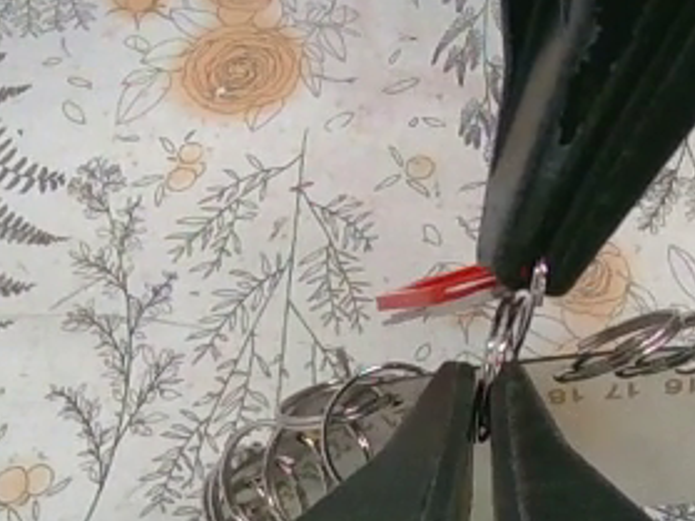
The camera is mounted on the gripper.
Input: How far from the camera would you say point (302, 340) is?
Output: 286 mm.
Input: How far from the camera would you say point (439, 165) is?
Output: 310 mm.
Input: How far from the camera would you say point (462, 193) is?
Output: 304 mm.
Input: How far from the camera would you say point (673, 370) is?
Output: 162 mm.
Input: How far from the camera would you say point (297, 459) is?
Output: 179 mm.
